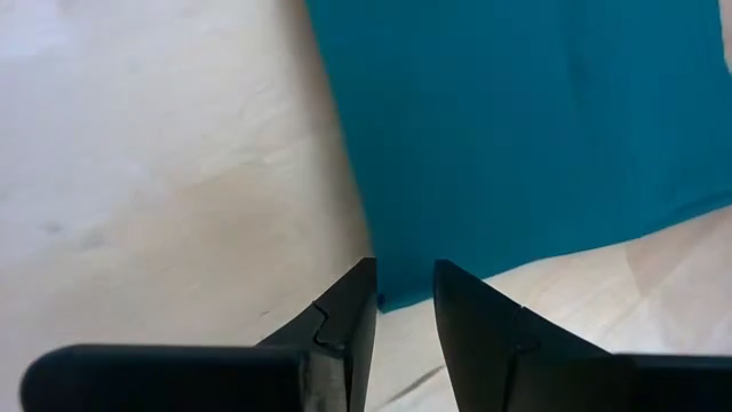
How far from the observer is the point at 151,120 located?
0.108 m

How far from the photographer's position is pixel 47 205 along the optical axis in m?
0.098

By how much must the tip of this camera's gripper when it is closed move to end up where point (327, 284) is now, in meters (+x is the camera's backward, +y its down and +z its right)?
(-0.017, 0.006, -0.024)

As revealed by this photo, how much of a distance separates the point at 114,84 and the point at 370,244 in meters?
0.092

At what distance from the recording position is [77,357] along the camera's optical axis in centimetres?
3.5

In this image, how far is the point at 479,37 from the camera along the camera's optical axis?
14.5cm

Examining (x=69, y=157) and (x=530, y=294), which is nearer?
(x=69, y=157)

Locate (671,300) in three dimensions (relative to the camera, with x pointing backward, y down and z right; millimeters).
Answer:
(-199, 49, 165)

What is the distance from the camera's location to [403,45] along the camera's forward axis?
5.22 inches

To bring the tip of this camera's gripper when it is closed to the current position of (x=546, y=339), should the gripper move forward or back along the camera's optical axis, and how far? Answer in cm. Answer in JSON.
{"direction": "back", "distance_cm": 4.8}

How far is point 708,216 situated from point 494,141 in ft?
0.538

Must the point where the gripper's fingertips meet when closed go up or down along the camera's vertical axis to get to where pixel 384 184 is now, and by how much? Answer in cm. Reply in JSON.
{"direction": "up", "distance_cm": 2.8}

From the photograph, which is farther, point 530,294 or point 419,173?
point 530,294

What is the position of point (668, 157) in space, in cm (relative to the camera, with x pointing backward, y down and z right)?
(-18.7, -2.7, 15.3)

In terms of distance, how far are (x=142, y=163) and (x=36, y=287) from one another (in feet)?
0.138

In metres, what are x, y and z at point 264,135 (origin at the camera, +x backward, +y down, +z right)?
(-0.120, -0.024, -0.034)

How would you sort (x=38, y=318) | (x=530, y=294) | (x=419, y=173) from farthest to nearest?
1. (x=530, y=294)
2. (x=419, y=173)
3. (x=38, y=318)

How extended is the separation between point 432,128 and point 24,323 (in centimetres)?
13.5

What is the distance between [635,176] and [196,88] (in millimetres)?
196

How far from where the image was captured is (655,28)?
0.183 metres

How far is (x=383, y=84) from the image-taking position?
0.130 metres

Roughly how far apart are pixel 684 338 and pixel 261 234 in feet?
0.769

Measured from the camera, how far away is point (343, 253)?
129 mm

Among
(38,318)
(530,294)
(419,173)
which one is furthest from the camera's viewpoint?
(530,294)

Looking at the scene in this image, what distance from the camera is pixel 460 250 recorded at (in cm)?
14.4

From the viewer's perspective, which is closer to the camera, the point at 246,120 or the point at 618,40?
the point at 246,120

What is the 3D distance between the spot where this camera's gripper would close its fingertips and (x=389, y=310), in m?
0.029
